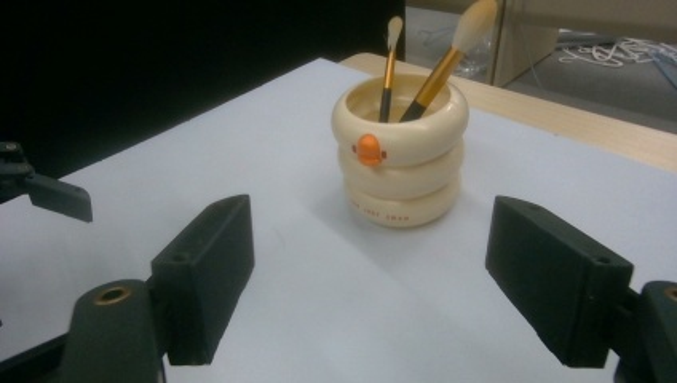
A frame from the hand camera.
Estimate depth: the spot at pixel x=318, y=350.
It's 22.7 cm away.

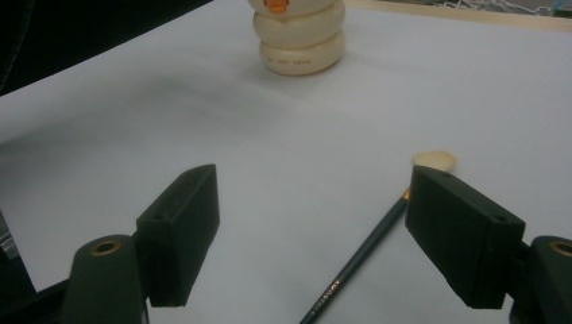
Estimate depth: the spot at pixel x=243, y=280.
It's 17.7 cm away.

